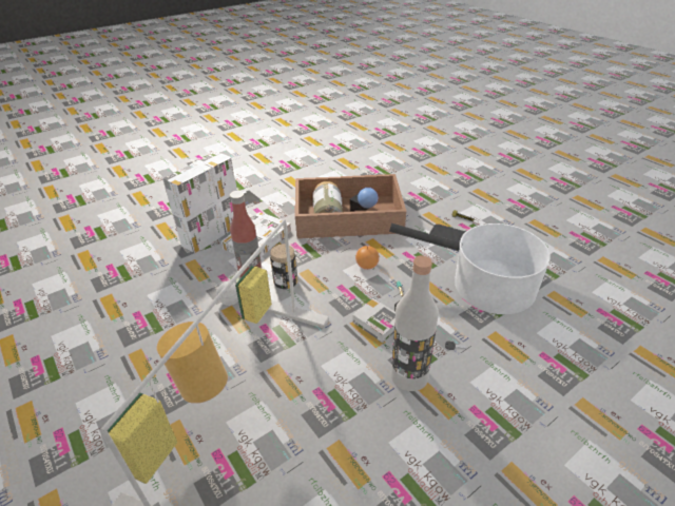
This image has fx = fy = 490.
how much behind the sponge seen at (253,294) is the bottle seen at (243,233)
Measure in metres. No need to be exact. -> That's about 0.3 m.
Measured from the camera, is the box seen at (201,200) farther than the surface at (454,463)? -> Yes
What's the distance to the surface at (548,273) from the camera position? Measure in metres. No need to be exact. -> 1.2 m.
